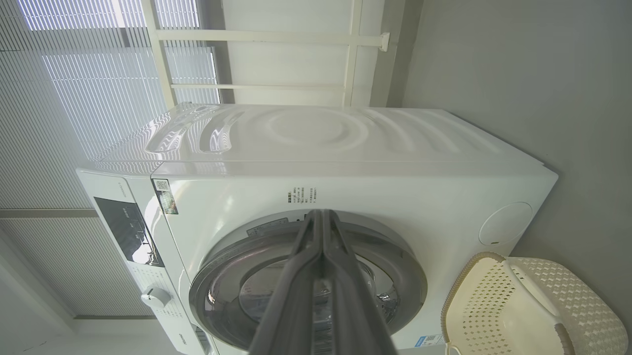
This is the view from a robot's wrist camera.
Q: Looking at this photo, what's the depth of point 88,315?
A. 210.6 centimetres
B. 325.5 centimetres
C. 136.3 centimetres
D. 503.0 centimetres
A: A
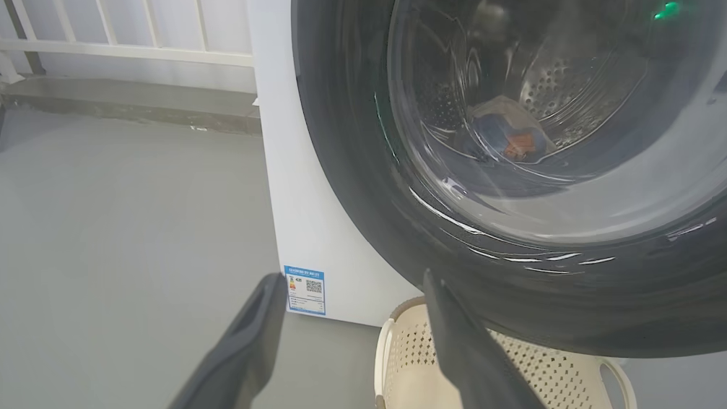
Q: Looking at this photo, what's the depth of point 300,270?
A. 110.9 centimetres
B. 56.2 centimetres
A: B
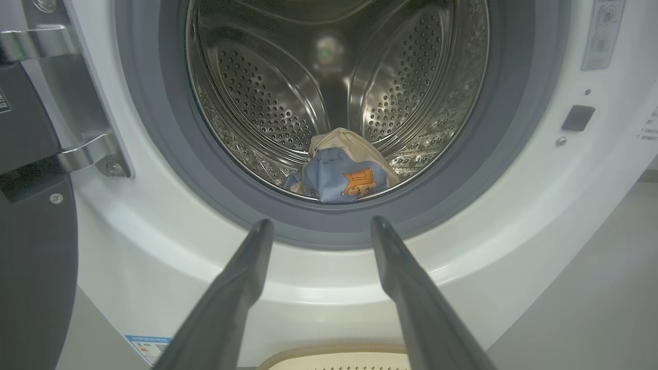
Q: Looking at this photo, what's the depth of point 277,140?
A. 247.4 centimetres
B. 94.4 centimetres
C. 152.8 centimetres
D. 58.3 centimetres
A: D
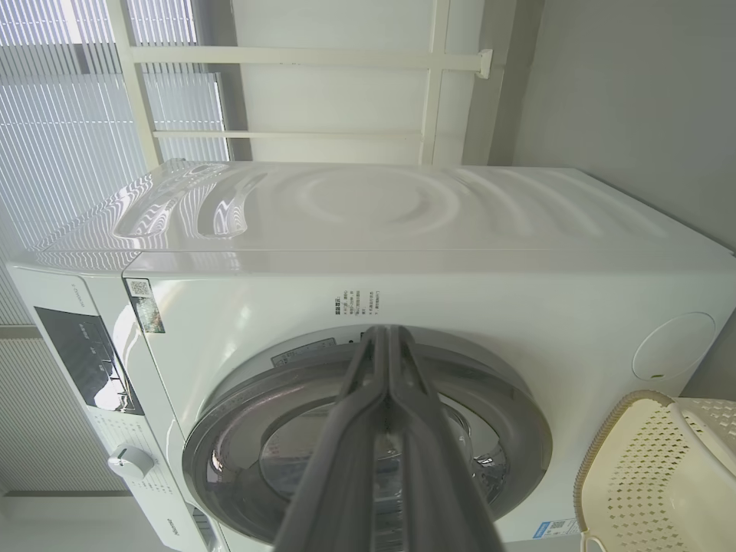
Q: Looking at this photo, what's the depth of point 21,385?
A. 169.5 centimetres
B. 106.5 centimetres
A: A
